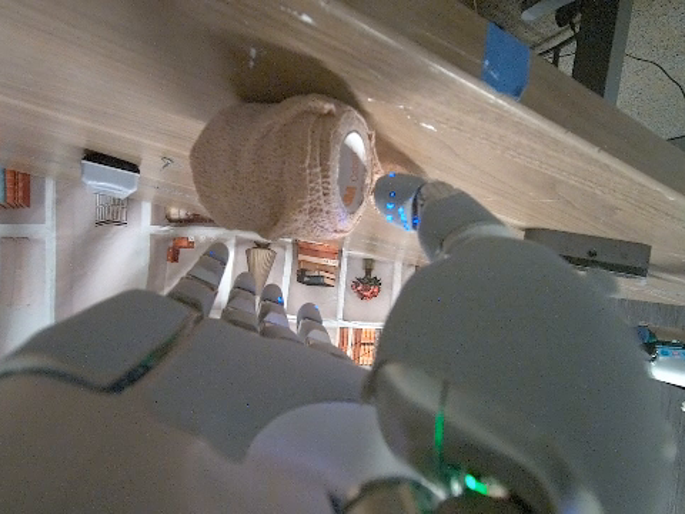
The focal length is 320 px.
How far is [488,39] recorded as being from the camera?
124 mm

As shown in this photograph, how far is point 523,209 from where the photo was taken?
0.260m

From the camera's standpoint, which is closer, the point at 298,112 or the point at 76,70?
the point at 298,112

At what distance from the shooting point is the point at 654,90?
4.572ft

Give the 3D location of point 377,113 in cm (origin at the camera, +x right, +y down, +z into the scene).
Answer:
(1.6, -6.3, 15.6)

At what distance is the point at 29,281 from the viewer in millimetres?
626

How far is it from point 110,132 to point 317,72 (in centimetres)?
22.0

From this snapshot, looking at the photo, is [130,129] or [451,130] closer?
[451,130]

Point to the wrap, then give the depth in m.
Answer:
(277, 163), 0.127 m

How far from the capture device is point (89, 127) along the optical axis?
0.252 m

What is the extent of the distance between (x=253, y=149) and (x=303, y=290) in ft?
2.446

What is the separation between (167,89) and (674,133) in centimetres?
228.6

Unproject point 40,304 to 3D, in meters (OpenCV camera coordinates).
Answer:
(-0.644, 0.094, 0.635)

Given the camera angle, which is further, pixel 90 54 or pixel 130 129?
pixel 130 129

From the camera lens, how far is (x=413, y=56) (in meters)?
0.115

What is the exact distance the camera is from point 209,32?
0.389ft

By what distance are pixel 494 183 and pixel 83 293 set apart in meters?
0.819

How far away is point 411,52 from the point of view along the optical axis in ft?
0.373
